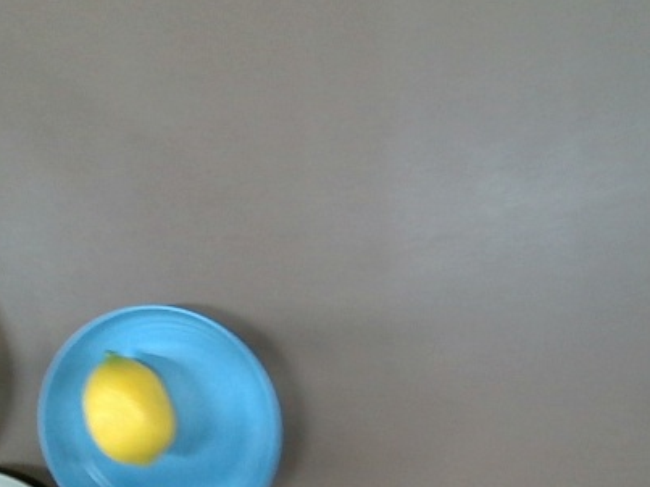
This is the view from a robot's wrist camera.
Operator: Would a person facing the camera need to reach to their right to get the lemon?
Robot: Yes
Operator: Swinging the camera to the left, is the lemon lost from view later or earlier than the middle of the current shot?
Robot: Later
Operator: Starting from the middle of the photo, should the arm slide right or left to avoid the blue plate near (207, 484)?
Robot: Right
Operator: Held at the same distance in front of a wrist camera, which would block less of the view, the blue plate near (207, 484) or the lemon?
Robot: The lemon
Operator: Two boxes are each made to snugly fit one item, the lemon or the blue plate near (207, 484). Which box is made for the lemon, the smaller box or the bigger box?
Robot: The smaller box
